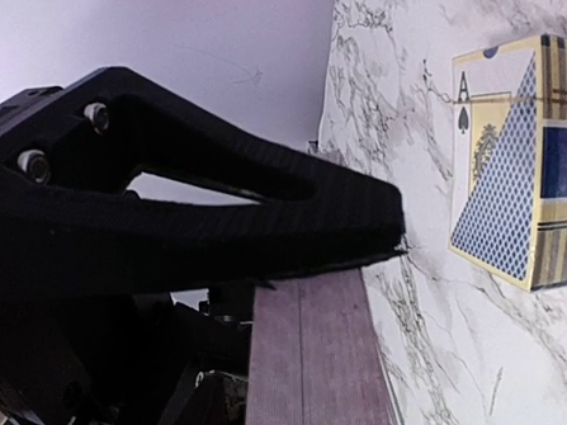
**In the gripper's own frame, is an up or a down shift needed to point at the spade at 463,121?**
Up

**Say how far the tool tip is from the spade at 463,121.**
About 0.140 metres

